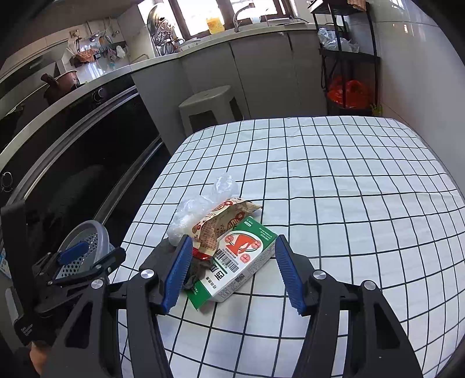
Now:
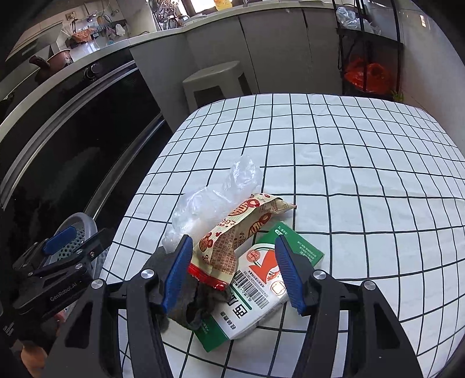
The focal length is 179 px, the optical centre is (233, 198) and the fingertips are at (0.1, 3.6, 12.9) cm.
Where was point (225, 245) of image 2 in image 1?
[209, 230]
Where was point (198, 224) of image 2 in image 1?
[191, 218]
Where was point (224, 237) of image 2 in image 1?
[209, 224]
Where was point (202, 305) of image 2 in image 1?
[193, 273]
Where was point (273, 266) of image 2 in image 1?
[243, 244]
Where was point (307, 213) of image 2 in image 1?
[273, 213]
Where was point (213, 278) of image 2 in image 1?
[201, 253]
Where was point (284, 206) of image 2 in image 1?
[252, 207]
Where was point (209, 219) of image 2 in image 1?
[199, 215]
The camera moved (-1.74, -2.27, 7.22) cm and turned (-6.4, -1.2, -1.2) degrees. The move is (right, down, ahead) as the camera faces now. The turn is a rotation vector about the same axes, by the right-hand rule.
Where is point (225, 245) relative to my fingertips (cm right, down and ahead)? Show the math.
Same point in image 1: (209, 230)
Lens distortion: small
Corrected for the turn = (209, 230) rotated by (6.4, 1.2, 1.2) degrees = (213, 209)
Shift in y = 209 - 245 = -36 px
Pixels from centre = 209 - 198 = 11 px
Depth = (focal length × move down - pixels from centre × move ahead) / shift = (179 × (-2.27) - 11 × 7.22) / (-36) = (-406.33 - 79.42) / (-36) = -485.75 / (-36) = 13.5 cm
Right of the camera = (x - centre x) × depth / focal length = (225 - 233) × 13.5 / 179 = -0.6 cm
Down from the camera = (y - centre y) × depth / focal length = (245 - 198) × 13.5 / 179 = 3.5 cm
From the fingertips = (right, down, depth) - fingertips = (-0.6, 3.5, 13.5) - (0.1, 3.6, 12.9) = (-0.7, -0.1, 0.6) cm
Between the fingers? maybe
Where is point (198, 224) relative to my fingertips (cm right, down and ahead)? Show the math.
Same point in image 1: (191, 218)
Lens distortion: small
Corrected for the turn = (191, 218) rotated by (6.4, 1.2, 1.2) degrees = (195, 197)
Shift in y = 197 - 224 = -27 px
Pixels from centre = 197 - 198 = -1 px
Depth = (focal length × move down - pixels from centre × move ahead) / shift = (179 × (-2.27) - (-1) × 7.22) / (-27) = (-406.33 - (-7.22)) / (-27) = -399.11 / (-27) = 14.8 cm
Right of the camera = (x - centre x) × depth / focal length = (198 - 233) × 14.8 / 179 = -2.9 cm
Down from the camera = (y - centre y) × depth / focal length = (224 - 198) × 14.8 / 179 = 2.1 cm
From the fingertips = (right, down, depth) - fingertips = (-2.9, 2.1, 14.8) - (0.1, 3.6, 12.9) = (-3.0, -1.5, 1.9) cm
Between the fingers? no
